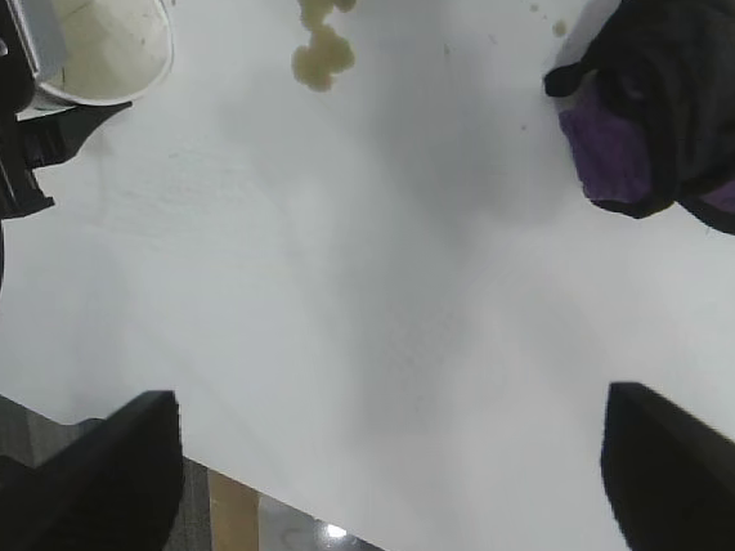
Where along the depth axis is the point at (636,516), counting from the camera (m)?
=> The camera is 0.109m from the point at (636,516).
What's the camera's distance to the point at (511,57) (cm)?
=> Depth: 29.1cm.
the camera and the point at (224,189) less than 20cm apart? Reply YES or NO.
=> NO.
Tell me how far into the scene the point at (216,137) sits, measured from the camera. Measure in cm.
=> 38.9cm or so.
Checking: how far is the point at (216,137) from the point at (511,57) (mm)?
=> I get 182mm.
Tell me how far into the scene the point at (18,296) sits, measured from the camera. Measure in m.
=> It's 0.526m away.
